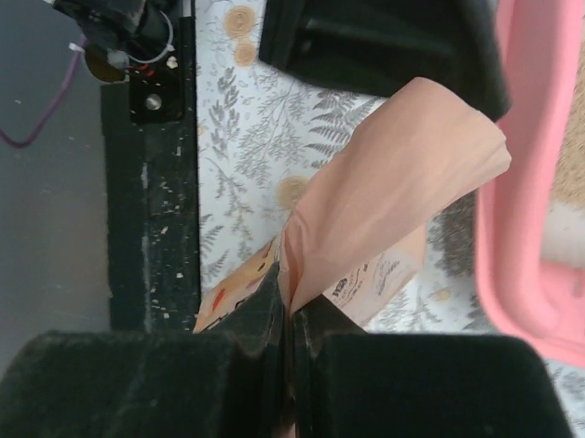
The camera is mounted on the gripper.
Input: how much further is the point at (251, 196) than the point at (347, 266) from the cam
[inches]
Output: 12.9 inches
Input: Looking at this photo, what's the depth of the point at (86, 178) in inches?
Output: 18.3 inches
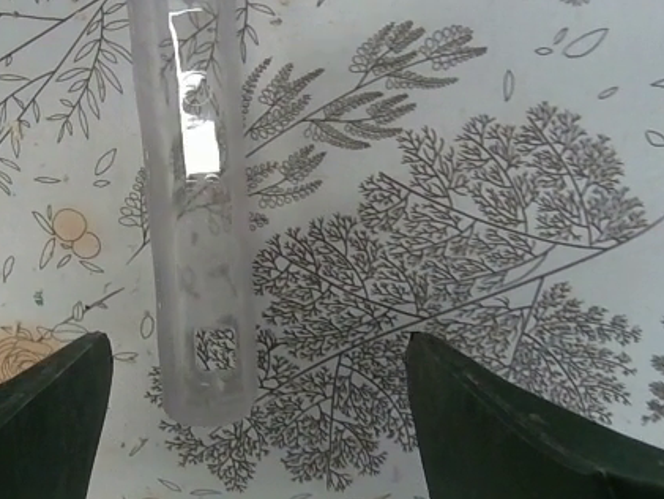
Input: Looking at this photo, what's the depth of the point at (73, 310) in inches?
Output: 7.1 inches
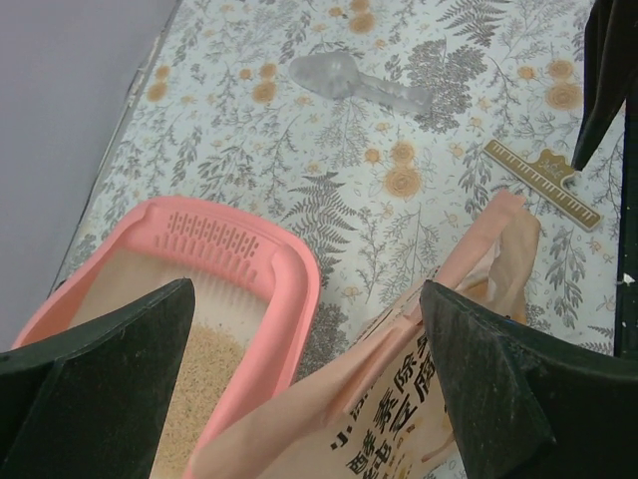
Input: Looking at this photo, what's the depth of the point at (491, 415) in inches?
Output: 3.7 inches
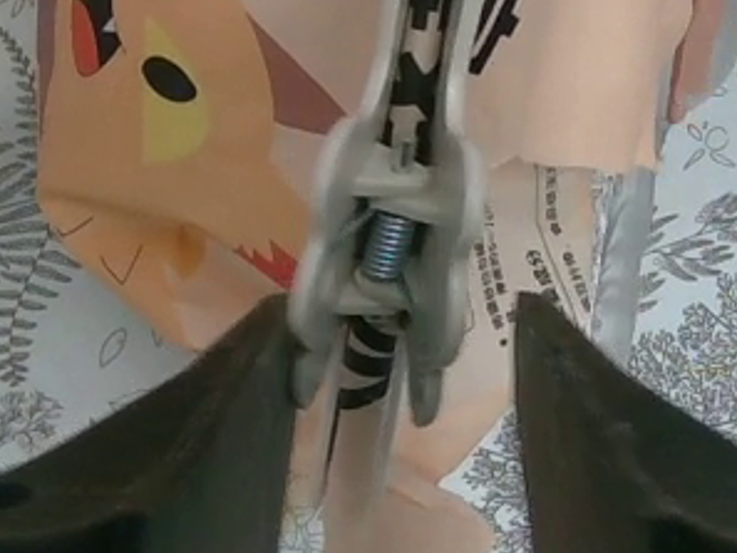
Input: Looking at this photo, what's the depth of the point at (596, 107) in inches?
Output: 6.8 inches
